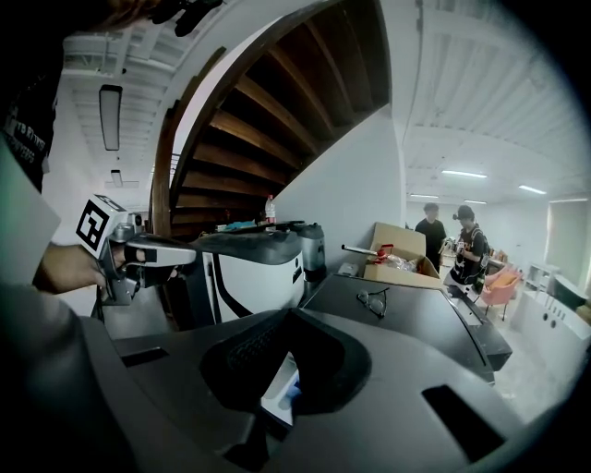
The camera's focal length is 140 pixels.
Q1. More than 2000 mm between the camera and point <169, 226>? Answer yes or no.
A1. No

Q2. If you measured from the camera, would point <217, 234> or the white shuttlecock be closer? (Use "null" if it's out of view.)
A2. null

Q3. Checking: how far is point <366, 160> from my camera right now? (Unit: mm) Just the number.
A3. 1349

